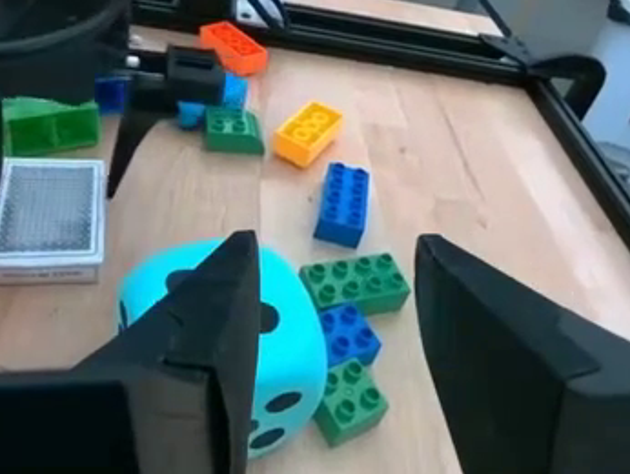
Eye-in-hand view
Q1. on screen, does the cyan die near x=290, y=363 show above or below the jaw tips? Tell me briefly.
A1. In the picture, the cyan die near x=290, y=363 is below the jaw tips.

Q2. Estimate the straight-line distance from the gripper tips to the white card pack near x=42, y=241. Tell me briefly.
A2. Roughly 277 mm.

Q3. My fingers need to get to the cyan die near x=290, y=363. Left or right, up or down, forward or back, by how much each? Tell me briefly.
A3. 9 mm left, 108 mm down and 100 mm forward.

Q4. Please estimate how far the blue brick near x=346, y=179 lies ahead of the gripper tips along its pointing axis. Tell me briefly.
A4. About 304 mm along the axis.

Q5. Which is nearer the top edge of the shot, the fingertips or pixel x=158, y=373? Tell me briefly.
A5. The fingertips are closer to the top edge than pixel x=158, y=373.

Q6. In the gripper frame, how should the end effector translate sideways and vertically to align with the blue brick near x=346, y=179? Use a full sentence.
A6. It's 33 mm right and 112 mm down in the gripper's frame.

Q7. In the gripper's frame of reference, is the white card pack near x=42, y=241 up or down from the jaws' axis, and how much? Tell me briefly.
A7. It's 109 mm down.

